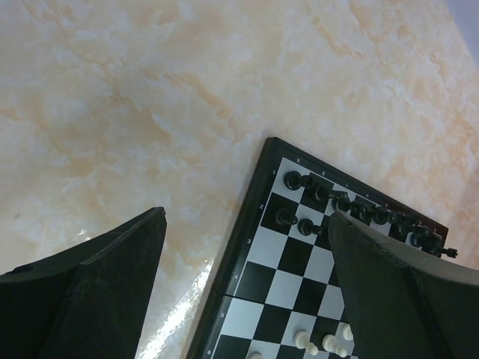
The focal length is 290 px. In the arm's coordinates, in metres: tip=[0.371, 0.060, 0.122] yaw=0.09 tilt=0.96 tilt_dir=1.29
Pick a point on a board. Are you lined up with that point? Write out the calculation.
Board: at (275, 288)
Spot straight below the gripper: (189, 203)
Offset right in the image ≈ 0.074 m
Offset up in the image ≈ -0.079 m
Image right, in the arm's axes = (cos(yaw), sin(yaw)) = (cos(0.09), sin(0.09)) = (0.996, 0.090)
Image up, in the arm's axes = (-sin(yaw), cos(yaw)) = (-0.090, 0.996)
Move = offset right · image right + offset up · image up = 0.074 · (0.996, 0.090) + (-0.079) · (-0.090, 0.996) = (0.081, -0.072) m
New position = tip + move = (0.371, 0.060) + (0.081, -0.072) = (0.452, -0.012) m
Length of the move = √(0.081² + (-0.072)²) = 0.108 m
Lined up (within 0.02 m)? 0.108 ≥ 0.02, so no
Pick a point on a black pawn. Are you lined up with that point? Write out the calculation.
Black pawn: at (285, 218)
Spot straight below the gripper: (189, 203)
Offset right in the image ≈ 0.077 m
Offset up in the image ≈ -0.015 m
Image right, in the arm's axes = (cos(yaw), sin(yaw)) = (cos(0.09), sin(0.09)) = (0.996, 0.090)
Image up, in the arm's axes = (-sin(yaw), cos(yaw)) = (-0.090, 0.996)
Move = offset right · image right + offset up · image up = 0.077 · (0.996, 0.090) + (-0.015) · (-0.090, 0.996) = (0.078, -0.008) m
New position = tip + move = (0.371, 0.060) + (0.078, -0.008) = (0.449, 0.052) m
Length of the move = √(0.078² + (-0.008)²) = 0.078 m
Lined up (within 0.02 m)? 0.078 ≥ 0.02, so no
